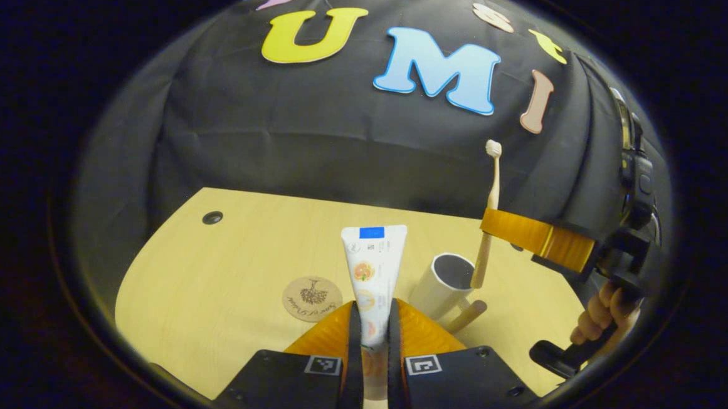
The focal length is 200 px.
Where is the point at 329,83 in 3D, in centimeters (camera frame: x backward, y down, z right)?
(-54.9, -46.0, -11.8)

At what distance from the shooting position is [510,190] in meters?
0.736

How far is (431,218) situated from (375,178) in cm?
25.7

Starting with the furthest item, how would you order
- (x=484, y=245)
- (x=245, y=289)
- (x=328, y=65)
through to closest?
(x=328, y=65) > (x=245, y=289) > (x=484, y=245)

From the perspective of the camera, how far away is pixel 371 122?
0.621m

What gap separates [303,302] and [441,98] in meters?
0.748

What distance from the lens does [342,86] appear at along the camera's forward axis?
1.827ft

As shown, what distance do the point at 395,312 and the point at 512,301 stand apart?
446 mm

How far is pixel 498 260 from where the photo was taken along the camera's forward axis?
475 millimetres

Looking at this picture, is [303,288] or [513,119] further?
[513,119]

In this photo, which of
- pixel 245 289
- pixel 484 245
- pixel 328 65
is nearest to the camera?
pixel 484 245

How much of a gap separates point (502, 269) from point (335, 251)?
0.463 meters

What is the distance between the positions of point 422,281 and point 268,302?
0.848 ft

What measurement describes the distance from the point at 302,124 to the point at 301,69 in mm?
239

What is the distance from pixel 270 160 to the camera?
674 mm

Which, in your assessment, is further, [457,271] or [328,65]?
[328,65]

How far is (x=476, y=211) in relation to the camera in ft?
2.620

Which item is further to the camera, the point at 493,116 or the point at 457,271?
the point at 493,116

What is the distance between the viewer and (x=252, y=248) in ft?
1.247

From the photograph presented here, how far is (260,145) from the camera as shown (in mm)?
644

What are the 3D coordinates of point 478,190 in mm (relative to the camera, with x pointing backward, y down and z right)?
(-744, -72, 480)

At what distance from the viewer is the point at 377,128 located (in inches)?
24.86

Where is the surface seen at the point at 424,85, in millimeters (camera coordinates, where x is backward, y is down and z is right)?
(-538, -456, 197)
